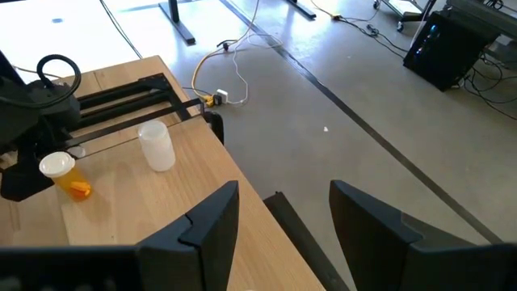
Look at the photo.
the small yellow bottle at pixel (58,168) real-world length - 6.1 cm
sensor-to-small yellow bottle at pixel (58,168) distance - 25.2 cm
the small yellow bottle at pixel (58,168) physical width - 2.7 cm
